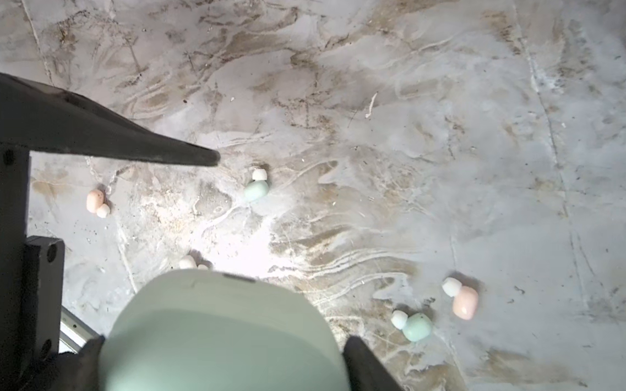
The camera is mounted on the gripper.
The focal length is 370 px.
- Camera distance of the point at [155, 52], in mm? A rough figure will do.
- About 299 mm.
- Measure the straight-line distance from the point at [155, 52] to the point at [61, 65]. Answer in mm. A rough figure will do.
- About 107 mm.
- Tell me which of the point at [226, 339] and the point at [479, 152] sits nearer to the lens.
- The point at [226, 339].
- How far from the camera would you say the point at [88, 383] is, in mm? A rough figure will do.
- About 77 mm.
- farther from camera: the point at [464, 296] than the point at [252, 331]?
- Yes.
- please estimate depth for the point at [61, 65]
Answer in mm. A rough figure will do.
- About 308 mm.
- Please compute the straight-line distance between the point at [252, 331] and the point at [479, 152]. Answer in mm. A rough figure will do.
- About 254 mm.
